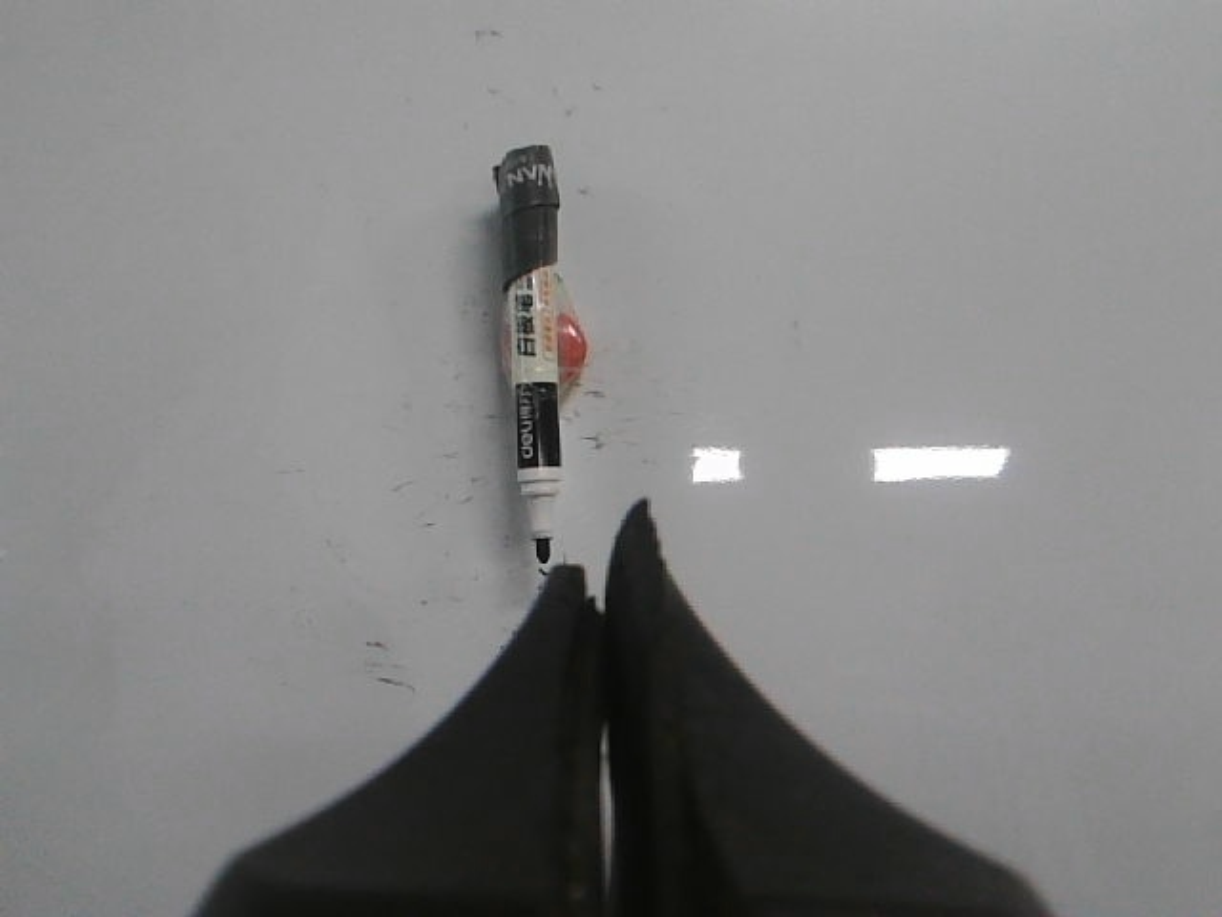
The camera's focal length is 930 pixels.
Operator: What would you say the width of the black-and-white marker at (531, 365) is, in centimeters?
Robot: 1.6 cm
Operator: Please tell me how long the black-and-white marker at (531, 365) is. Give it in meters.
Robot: 0.129 m
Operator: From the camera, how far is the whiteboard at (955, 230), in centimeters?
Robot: 33.9 cm
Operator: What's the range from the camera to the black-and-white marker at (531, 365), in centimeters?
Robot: 30.7 cm
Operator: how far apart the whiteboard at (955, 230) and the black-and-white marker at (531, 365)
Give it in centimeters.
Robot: 16.1 cm
